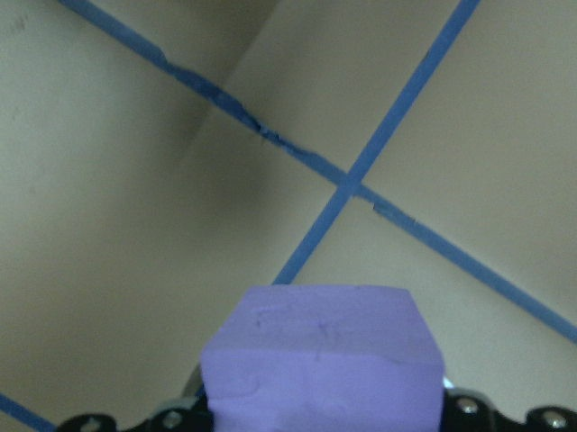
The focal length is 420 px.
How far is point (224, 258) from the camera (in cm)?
26.0
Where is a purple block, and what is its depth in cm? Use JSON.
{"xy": [320, 359], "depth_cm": 11.1}
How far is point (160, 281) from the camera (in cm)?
26.1
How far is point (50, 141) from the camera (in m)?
0.250
